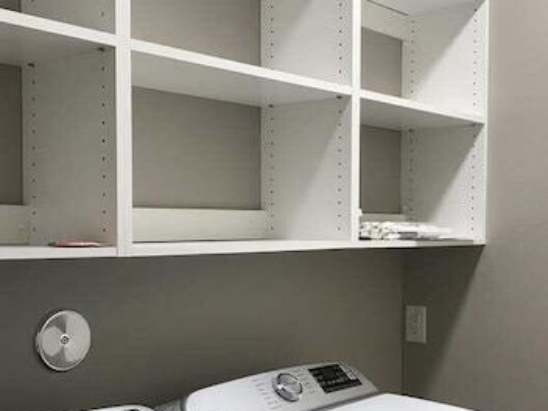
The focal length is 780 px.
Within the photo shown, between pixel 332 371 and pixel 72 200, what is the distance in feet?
2.72

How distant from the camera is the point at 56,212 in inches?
57.1

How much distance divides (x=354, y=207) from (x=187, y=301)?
1.46 feet

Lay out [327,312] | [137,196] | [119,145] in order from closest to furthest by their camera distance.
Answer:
[119,145] < [137,196] < [327,312]

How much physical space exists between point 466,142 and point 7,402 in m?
1.52

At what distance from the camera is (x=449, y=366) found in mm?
2419

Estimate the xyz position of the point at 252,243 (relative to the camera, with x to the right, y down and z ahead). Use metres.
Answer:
(-0.04, 0.08, 1.63)

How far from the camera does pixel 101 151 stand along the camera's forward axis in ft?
4.45

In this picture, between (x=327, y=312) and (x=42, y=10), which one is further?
(x=327, y=312)

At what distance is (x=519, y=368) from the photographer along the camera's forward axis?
89.2 inches

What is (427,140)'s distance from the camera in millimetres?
2447

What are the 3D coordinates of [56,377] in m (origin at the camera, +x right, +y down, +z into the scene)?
(-0.44, 0.35, 1.57)

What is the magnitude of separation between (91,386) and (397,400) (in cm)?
74

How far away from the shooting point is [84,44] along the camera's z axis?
1.34 m

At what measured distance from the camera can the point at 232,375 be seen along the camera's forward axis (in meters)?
1.93

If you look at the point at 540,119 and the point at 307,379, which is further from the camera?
the point at 540,119

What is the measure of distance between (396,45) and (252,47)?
0.64m

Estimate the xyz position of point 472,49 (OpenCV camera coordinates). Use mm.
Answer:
(596, -468, 2359)

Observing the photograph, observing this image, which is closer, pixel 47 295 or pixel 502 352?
pixel 47 295

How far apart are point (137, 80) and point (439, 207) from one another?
3.67 ft

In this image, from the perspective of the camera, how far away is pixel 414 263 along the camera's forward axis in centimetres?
251

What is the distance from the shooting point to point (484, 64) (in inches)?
92.2

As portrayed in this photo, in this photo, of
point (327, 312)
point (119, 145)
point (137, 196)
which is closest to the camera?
point (119, 145)
